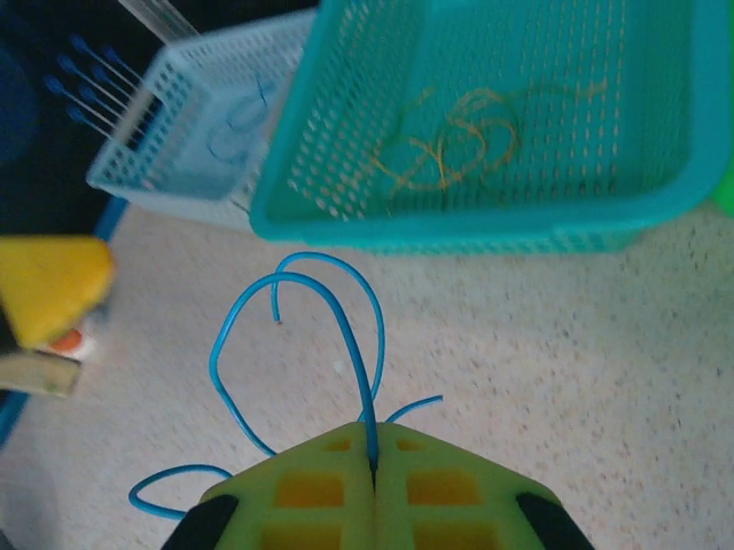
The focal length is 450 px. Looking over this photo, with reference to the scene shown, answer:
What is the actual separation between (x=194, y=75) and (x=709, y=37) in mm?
581

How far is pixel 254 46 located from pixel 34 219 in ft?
1.326

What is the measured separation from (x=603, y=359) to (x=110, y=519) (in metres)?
0.441

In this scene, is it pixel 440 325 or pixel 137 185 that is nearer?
pixel 440 325

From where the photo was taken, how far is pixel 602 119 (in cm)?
31.0

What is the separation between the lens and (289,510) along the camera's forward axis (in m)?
0.060

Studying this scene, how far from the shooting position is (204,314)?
457mm

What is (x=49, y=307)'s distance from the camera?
0.213 meters

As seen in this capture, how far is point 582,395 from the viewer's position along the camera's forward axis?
0.256m

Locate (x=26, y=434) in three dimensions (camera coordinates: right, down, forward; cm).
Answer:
(-41.6, 18.9, 54.1)

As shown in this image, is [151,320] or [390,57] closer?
[390,57]

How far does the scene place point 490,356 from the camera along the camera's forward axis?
29.2 centimetres

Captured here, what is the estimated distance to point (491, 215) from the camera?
20.8 cm

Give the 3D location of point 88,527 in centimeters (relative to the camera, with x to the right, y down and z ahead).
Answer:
(-26.5, 23.6, 42.1)

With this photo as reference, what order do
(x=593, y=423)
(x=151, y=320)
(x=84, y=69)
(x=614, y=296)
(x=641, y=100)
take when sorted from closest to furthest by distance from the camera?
(x=593, y=423)
(x=614, y=296)
(x=641, y=100)
(x=151, y=320)
(x=84, y=69)

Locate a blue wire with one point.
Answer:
(236, 114)

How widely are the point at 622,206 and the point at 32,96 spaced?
2.410 feet

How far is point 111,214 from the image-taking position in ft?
2.205
